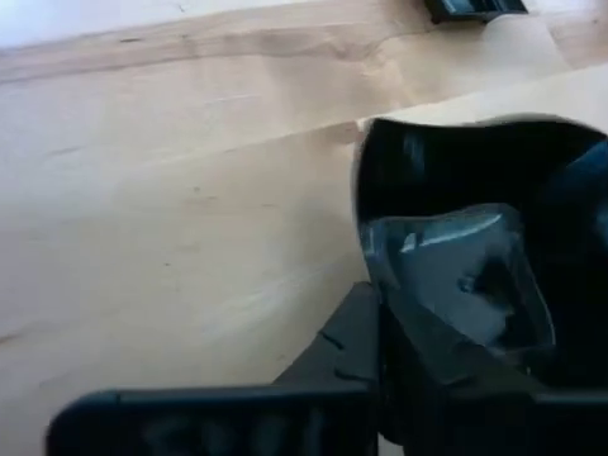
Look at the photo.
Input: In the actual world, the spot at column 274, row 329 is how far from the spot at column 593, row 61?
(A) 27.2cm
(B) 14.8cm
Output: A
Input: Check if the spot at column 280, row 151 is closer to camera than the spot at column 274, row 329.
(A) No
(B) Yes
Output: A
Input: how far apart the spot at column 108, row 199 and the spot at column 113, row 43
(A) 7.9cm
(B) 18.1cm
(C) 5.2cm
(D) 11.9cm
Output: C
Input: Depth reading at the spot at column 113, row 43?
(A) 111.9cm
(B) 54.8cm
(C) 26.8cm
(D) 13.1cm
Output: D
Input: Measure how far the spot at column 280, row 151 and the spot at column 573, row 41 are from each other.
(A) 23.0cm
(B) 32.5cm
Output: A
